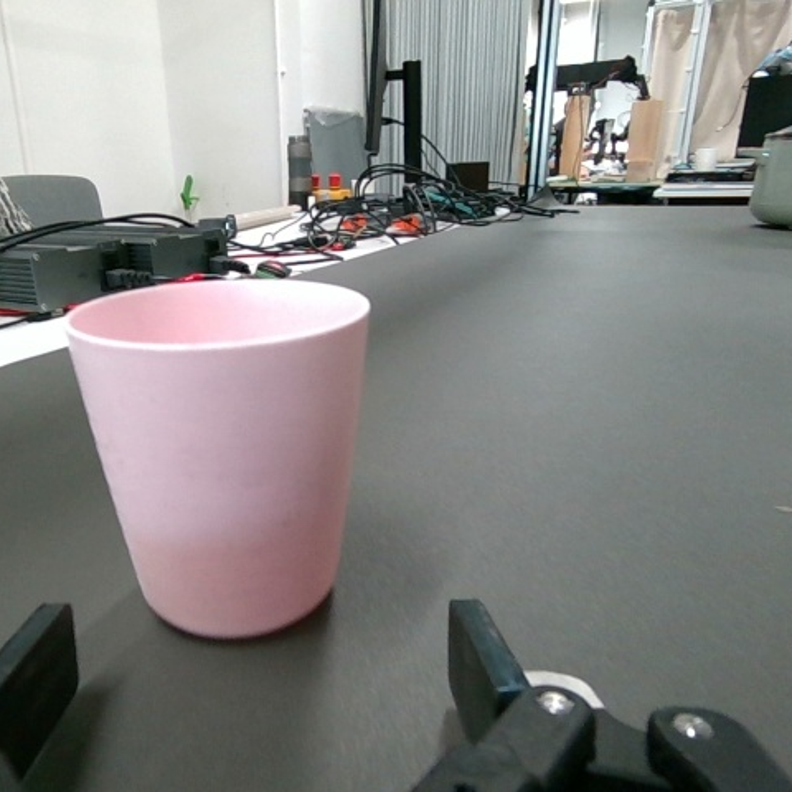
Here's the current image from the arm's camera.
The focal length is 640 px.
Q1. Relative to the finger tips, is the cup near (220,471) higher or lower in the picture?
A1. higher

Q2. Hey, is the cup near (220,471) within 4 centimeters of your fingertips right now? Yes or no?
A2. no

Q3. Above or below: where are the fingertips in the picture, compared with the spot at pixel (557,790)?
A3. above

